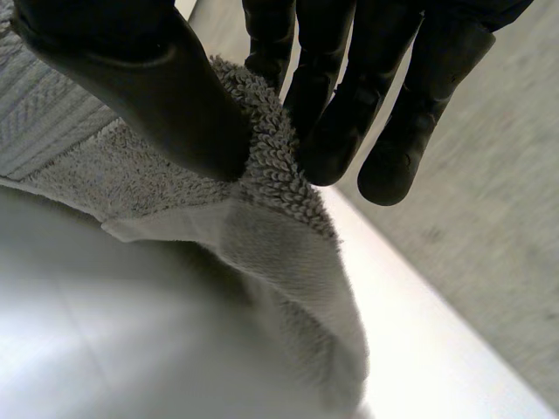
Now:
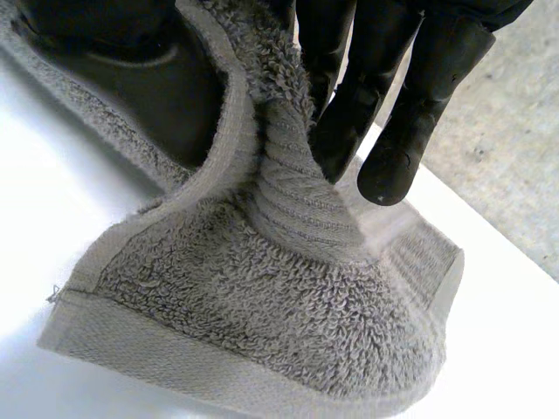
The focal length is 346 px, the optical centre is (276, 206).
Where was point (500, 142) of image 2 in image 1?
[454, 225]
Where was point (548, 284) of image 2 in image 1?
[496, 367]
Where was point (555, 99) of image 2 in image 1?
[499, 192]
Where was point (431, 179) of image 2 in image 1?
[391, 255]
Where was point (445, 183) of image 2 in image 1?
[406, 259]
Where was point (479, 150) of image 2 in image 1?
[435, 231]
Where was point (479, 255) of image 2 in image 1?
[419, 340]
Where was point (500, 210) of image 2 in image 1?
[455, 289]
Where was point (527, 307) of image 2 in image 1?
[458, 398]
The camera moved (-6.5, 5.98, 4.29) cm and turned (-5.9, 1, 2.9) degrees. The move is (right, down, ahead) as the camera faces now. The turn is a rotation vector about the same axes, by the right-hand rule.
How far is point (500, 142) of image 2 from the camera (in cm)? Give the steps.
In image 1: (454, 225)
Lens distortion: small
Corrected for the turn = (454, 225) rotated by (5.9, -1, -2.9) degrees = (446, 181)
Shift in x = 446 - 500 = -54 px
Pixels from centre = 446 - 276 = 170 px
Depth = (focal length * move right - pixels from centre * move ahead) / shift = (346 * (-6.5) - 170 * 4.29) / (-54) = (-2249 - 729.3) / (-54) = -2978.3 / (-54) = 55.2 cm
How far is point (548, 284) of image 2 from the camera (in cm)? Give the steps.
In image 1: (496, 367)
Lens distortion: small
Corrected for the turn = (496, 367) rotated by (5.9, -1, -2.9) degrees = (486, 314)
Shift in x = 486 - 548 = -62 px
Pixels from centre = 486 - 276 = 210 px
Depth = (focal length * move right - pixels from centre * move ahead) / shift = (346 * (-6.5) - 210 * 4.29) / (-62) = (-2249 - 900.9) / (-62) = -3149.9 / (-62) = 50.8 cm
